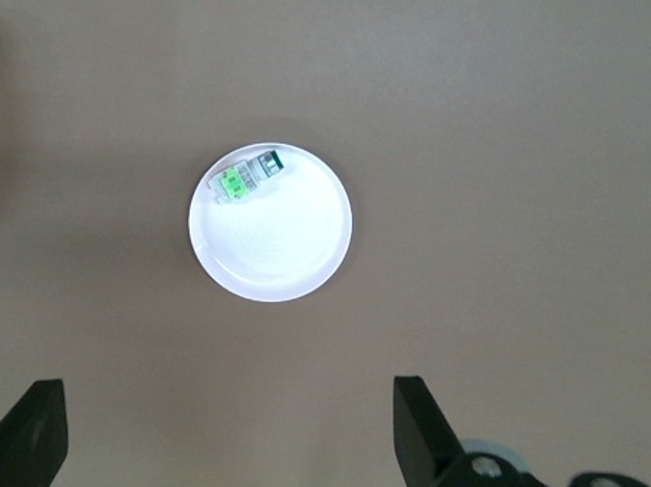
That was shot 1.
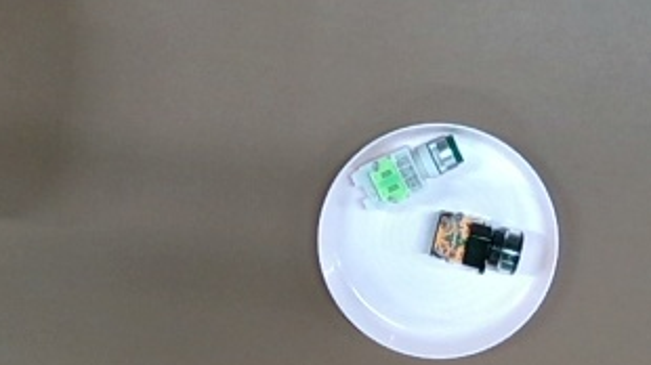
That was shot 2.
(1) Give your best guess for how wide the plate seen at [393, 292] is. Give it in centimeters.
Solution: Approximately 18.6 centimetres.
